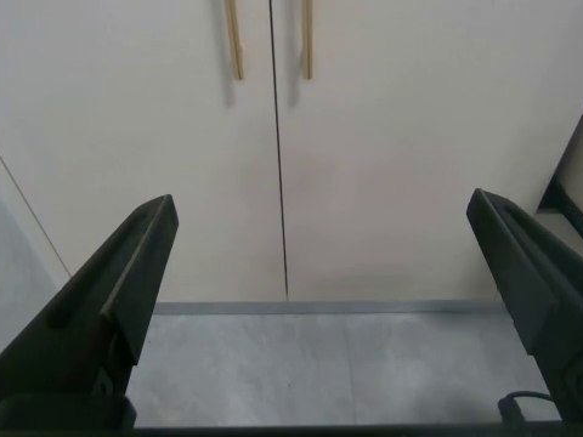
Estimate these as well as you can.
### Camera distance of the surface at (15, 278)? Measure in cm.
62.5

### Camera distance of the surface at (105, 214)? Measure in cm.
60.3

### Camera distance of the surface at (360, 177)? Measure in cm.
57.0

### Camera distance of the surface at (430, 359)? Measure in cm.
75.3

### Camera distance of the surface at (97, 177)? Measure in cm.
56.0

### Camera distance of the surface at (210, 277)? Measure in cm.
70.1

